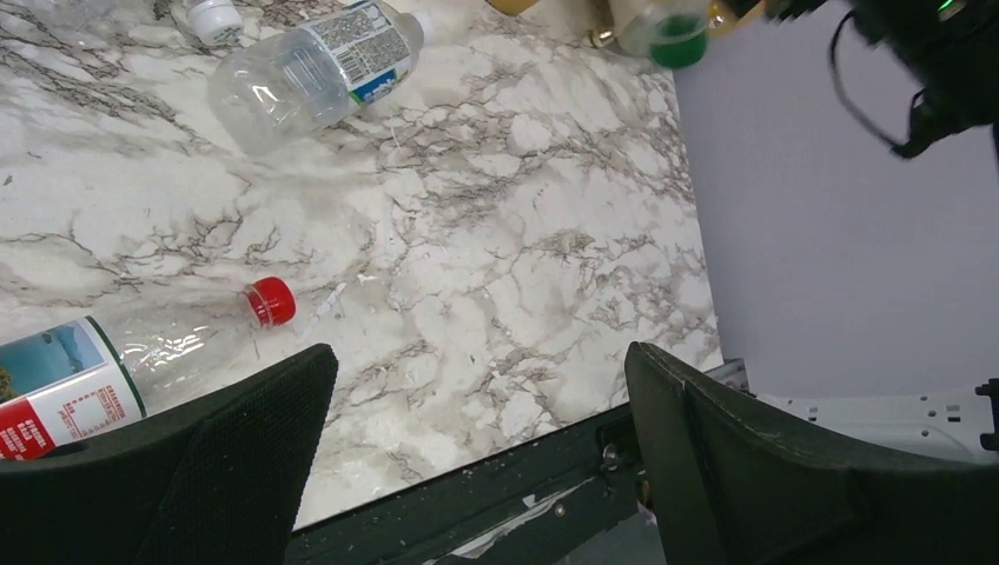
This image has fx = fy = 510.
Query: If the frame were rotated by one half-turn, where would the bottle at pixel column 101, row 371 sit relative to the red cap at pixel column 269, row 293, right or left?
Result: Right
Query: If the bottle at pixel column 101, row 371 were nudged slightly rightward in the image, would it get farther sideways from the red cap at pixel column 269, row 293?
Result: No
